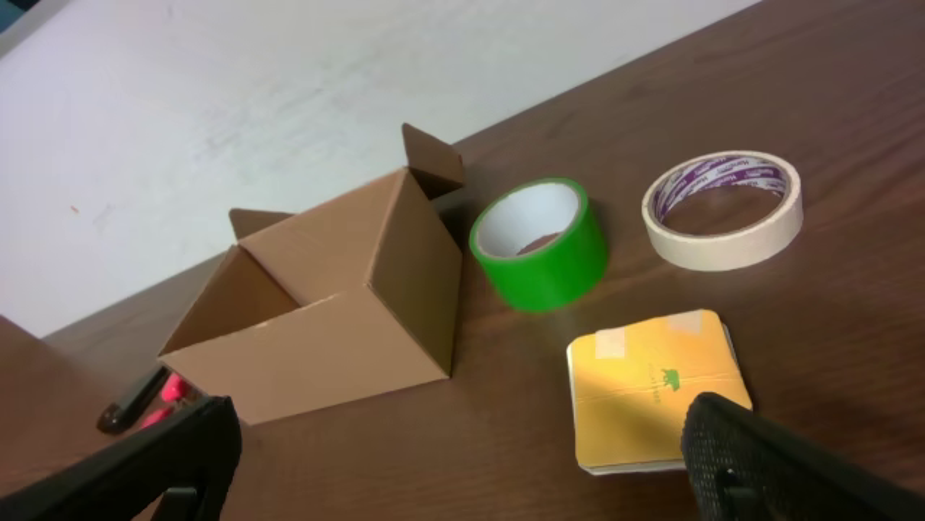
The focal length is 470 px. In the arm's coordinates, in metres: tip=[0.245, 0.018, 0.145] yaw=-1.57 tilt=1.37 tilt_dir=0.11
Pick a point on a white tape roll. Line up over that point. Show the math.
White tape roll: pixel (720, 252)
Spot straight below the gripper: below the picture
Error right in the picture ≈ 0.095 m
Error up in the picture ≈ 0.165 m
Picture right, in the arm's axes = (cos(yaw), sin(yaw)) = (cos(-1.57), sin(-1.57)) = (0.001, -1.000)
Picture up, in the arm's axes = (-sin(yaw), cos(yaw)) = (1.000, 0.001)
Move = error right × picture right + error up × picture up = 0.095 × (0.001, -1.000) + 0.165 × (1.000, 0.001) = (0.165, -0.095) m
Target = tip + move = (0.245, 0.018) + (0.165, -0.095) = (0.410, -0.077) m
Length of the move = √(0.165² + (-0.095)²) = 0.190 m
Lined up already (within 0.02 m)? 0.190 ≥ 0.02, so no
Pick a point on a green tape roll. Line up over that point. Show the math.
Green tape roll: pixel (538, 255)
Spot straight below the gripper: below the picture
Error right in the picture ≈ -0.003 m
Error up in the picture ≈ 0.181 m
Picture right, in the arm's axes = (cos(yaw), sin(yaw)) = (cos(-1.57), sin(-1.57)) = (0.001, -1.000)
Picture up, in the arm's axes = (-sin(yaw), cos(yaw)) = (1.000, 0.001)
Move = error right × picture right + error up × picture up = -0.003 × (0.001, -1.000) + 0.181 × (1.000, 0.001) = (0.181, 0.003) m
Target = tip + move = (0.245, 0.018) + (0.181, 0.003) = (0.426, 0.021) m
Length of the move = √(0.181² + 0.003²) = 0.181 m
Lined up already (within 0.02 m)? 0.181 ≥ 0.02, so no
